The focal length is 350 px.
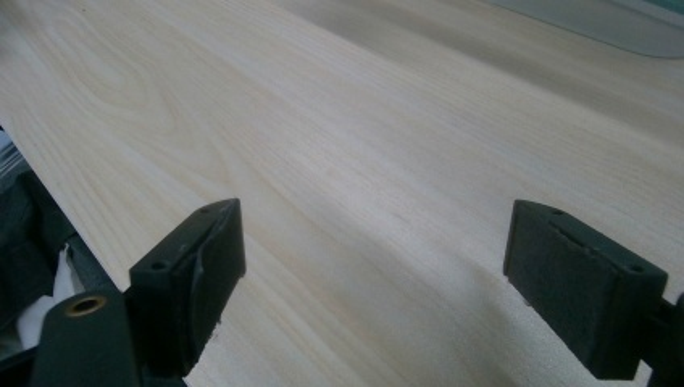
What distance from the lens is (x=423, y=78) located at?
16.4cm

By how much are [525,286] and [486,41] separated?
0.126 meters

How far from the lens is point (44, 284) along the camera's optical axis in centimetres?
23.1

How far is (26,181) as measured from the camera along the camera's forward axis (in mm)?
281

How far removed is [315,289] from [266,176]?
5.5 cm

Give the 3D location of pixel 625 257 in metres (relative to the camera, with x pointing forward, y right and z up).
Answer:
(0.066, 0.054, -0.012)

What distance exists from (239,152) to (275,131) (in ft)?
0.063

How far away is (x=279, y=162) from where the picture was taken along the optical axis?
158 millimetres

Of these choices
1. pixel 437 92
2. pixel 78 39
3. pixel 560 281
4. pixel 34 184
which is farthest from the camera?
pixel 34 184

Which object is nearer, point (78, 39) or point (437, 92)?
point (437, 92)

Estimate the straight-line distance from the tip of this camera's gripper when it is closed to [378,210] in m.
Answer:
0.028

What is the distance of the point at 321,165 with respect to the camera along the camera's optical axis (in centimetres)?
15.3

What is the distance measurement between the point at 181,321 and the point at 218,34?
0.186m

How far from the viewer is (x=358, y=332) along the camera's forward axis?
121 mm

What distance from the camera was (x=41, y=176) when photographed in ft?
0.598

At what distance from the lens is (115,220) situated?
0.161m

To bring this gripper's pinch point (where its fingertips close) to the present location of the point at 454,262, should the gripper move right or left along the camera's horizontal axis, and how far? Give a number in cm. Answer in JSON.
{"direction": "right", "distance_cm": 3.2}

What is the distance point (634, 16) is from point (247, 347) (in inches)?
8.47

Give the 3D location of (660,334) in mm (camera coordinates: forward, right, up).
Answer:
(60, 55, -24)

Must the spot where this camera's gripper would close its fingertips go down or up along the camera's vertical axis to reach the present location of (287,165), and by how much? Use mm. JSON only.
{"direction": "up", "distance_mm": 19}

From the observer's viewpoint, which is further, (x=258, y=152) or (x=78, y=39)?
(x=78, y=39)

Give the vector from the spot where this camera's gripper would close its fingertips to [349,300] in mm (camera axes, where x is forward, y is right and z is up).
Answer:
(14, -6, -32)

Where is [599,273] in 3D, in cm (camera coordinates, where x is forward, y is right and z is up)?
(6.6, 4.9, -1.5)

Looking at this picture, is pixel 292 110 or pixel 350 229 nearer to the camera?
pixel 350 229

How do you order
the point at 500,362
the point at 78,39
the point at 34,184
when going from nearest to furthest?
the point at 500,362 → the point at 78,39 → the point at 34,184

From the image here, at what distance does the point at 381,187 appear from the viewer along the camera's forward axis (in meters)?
0.144
